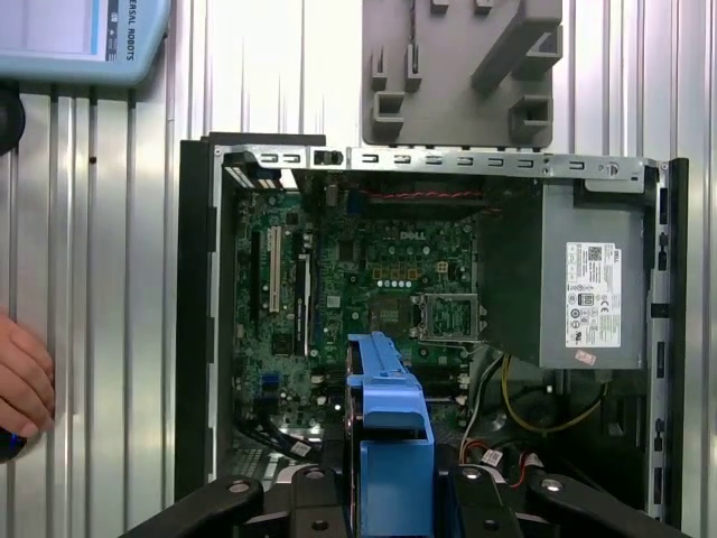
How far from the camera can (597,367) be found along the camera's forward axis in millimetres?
327

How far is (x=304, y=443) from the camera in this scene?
38.9 cm

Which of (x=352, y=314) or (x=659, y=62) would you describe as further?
(x=659, y=62)

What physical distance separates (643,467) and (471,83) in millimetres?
392

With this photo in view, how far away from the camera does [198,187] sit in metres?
0.299

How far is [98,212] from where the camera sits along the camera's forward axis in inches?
18.38

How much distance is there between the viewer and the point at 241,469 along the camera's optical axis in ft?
1.331

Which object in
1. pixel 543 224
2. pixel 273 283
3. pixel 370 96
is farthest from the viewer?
pixel 370 96

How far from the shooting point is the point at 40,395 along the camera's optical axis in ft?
1.462

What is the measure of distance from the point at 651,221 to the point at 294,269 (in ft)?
1.017

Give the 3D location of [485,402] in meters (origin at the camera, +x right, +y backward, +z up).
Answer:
(0.139, -0.474, -0.138)

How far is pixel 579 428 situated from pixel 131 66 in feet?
1.817

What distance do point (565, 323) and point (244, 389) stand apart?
306 mm

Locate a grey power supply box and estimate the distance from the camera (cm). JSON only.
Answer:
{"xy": [583, 281], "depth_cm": 32.7}

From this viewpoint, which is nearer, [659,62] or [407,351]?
[407,351]

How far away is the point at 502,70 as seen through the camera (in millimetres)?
438

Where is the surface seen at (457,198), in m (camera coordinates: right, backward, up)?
(0.073, -0.320, 0.054)

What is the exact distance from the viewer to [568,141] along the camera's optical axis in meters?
0.491

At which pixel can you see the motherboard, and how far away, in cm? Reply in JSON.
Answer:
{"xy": [381, 281], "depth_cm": 45.5}
